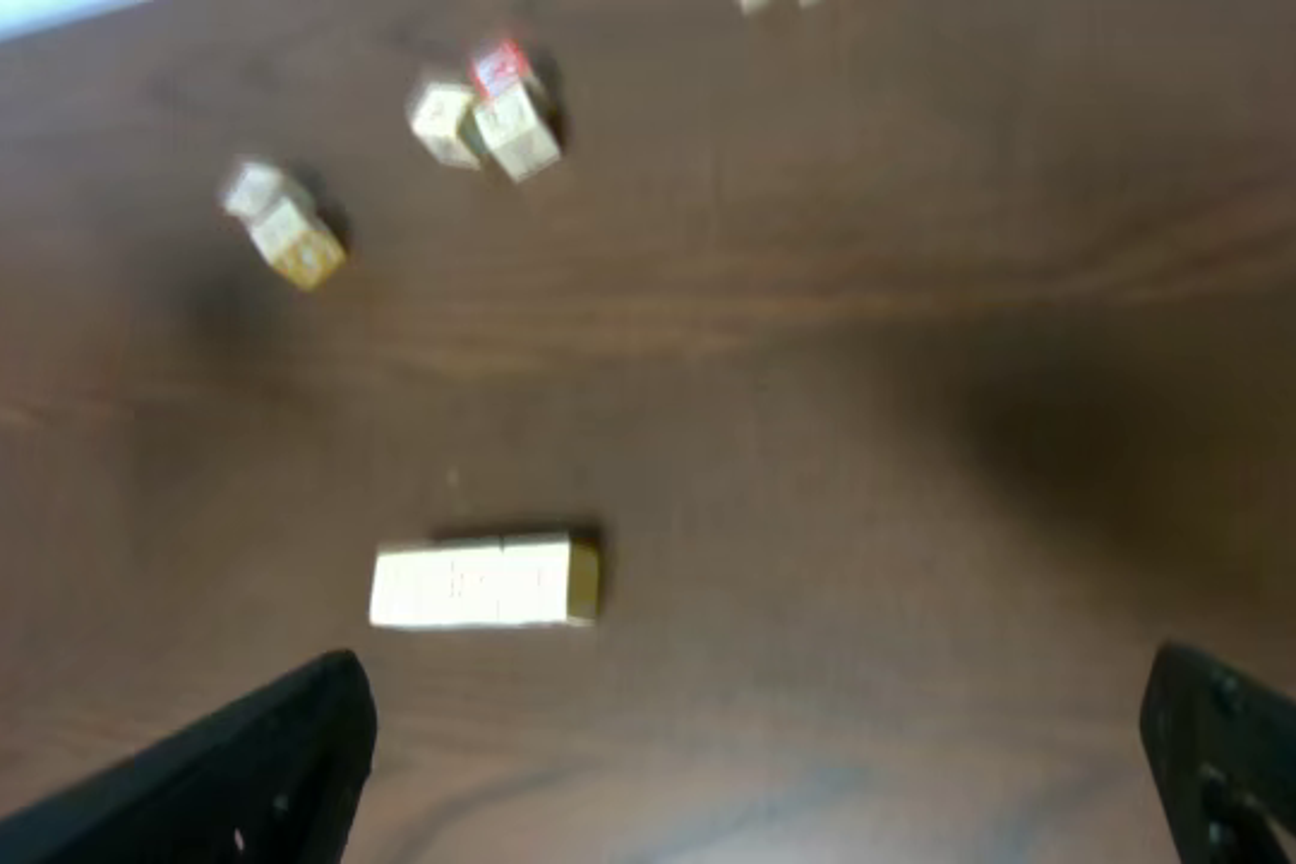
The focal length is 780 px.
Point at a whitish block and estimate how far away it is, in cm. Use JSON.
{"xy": [505, 579], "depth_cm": 31.3}
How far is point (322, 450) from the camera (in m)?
0.40
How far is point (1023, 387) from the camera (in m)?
0.32
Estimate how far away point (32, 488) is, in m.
0.44
